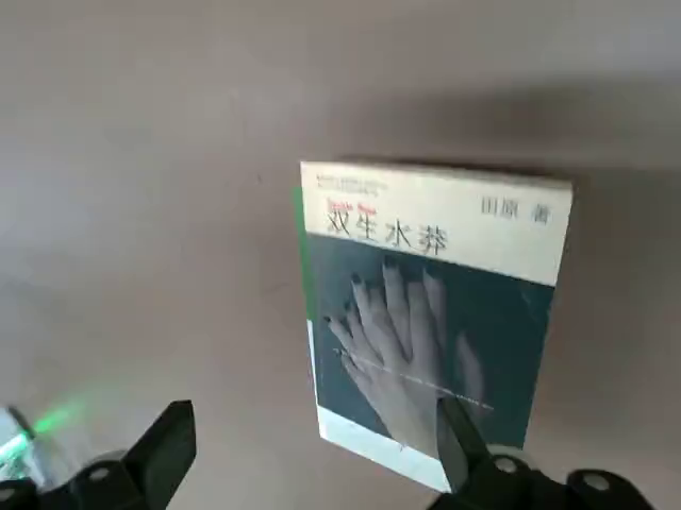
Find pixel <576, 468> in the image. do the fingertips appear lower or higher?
higher
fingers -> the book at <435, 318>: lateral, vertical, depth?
6.8 cm to the right, 0.3 cm up and 10.9 cm forward
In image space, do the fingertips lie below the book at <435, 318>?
yes
